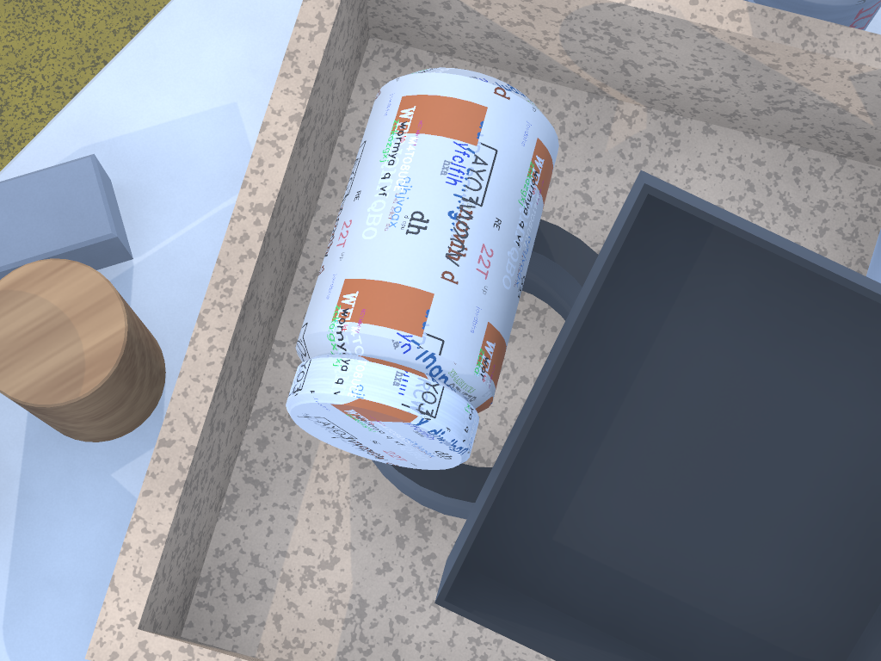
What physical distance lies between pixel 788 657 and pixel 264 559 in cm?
18.0

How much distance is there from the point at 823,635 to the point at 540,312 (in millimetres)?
151

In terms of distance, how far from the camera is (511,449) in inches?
15.46

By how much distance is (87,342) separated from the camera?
1.408 feet

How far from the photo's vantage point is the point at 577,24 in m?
0.472

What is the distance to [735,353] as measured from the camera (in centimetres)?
41.0

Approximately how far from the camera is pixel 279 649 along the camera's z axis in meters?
0.467

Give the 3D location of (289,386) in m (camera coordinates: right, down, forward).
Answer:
(-0.055, 0.020, 0.490)

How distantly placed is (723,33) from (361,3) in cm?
13.0

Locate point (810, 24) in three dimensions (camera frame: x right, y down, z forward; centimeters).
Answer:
(12.3, -10.1, 44.9)

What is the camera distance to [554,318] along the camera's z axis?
19.59 inches

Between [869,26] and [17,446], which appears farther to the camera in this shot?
[869,26]

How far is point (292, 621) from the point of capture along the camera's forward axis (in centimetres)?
47.0

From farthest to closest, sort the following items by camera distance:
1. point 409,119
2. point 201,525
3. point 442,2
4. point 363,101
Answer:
point 363,101, point 442,2, point 201,525, point 409,119

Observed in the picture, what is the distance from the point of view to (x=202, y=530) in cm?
45.6

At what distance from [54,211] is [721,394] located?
0.240m

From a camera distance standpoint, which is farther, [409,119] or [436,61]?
[436,61]
